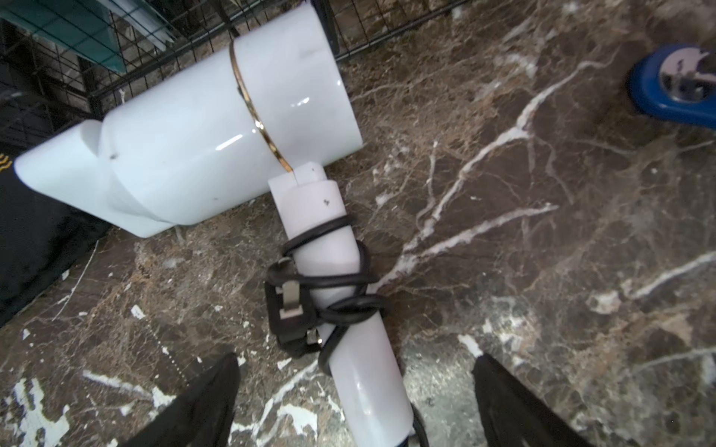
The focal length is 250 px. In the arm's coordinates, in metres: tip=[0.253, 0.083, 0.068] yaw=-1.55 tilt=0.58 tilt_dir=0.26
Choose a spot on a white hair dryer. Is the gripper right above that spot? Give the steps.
White hair dryer: at (217, 127)
Where the gripper would land: (364, 343)
Offset right in the image ≈ -0.061 m
Offset up in the image ≈ 0.090 m
Image right, in the arm's axes = (cos(yaw), sin(yaw)) = (cos(-1.55), sin(-1.55)) = (0.021, -1.000)
Image up, in the arm's axes = (-sin(yaw), cos(yaw)) = (1.000, 0.021)
Move = offset right × image right + offset up × image up = -0.061 × (0.021, -1.000) + 0.090 × (1.000, 0.021) = (0.089, 0.063) m
New position = tip + move = (0.253, 0.083) + (0.089, 0.063) = (0.342, 0.146) m
Length of the move = √(0.089² + 0.063²) = 0.109 m
Lined up (within 0.02 m)? 0.109 ≥ 0.02, so no
